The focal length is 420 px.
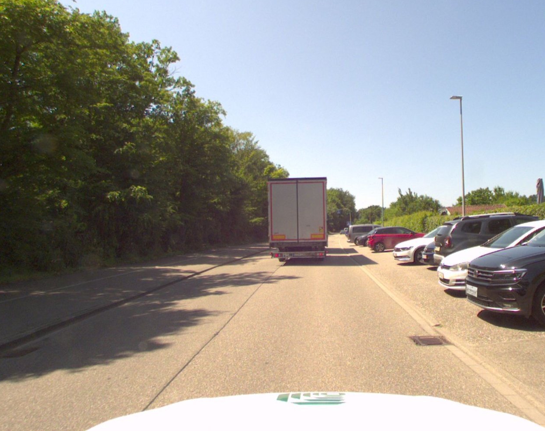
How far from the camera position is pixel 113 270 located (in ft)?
55.0

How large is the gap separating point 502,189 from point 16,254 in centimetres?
5232

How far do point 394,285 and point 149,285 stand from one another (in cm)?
703

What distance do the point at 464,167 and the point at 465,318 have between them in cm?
1822

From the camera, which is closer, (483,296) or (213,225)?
(483,296)

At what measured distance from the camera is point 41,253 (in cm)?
1569

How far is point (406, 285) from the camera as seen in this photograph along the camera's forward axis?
10.4 meters

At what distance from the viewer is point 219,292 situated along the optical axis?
10656 mm

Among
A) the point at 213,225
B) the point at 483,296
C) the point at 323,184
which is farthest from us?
the point at 213,225

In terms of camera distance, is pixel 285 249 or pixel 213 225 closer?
pixel 285 249

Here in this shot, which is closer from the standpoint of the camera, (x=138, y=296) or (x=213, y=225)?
(x=138, y=296)

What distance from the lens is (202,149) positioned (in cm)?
3163

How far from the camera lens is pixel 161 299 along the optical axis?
1031 cm

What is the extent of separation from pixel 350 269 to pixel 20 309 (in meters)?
9.80

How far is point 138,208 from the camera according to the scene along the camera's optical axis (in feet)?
70.6

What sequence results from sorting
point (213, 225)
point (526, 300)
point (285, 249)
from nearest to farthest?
point (526, 300) → point (285, 249) → point (213, 225)

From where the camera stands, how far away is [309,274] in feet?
44.5

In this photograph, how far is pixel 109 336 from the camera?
6.74 m

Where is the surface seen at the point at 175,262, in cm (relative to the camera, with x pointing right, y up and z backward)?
(-470, -230, -2125)

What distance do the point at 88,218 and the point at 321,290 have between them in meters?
14.7

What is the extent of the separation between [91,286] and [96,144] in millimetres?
13182

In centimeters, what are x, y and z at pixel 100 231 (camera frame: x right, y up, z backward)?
(-822, -79, -2117)

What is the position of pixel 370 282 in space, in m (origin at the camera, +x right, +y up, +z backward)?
(2.71, -1.82, -11.39)
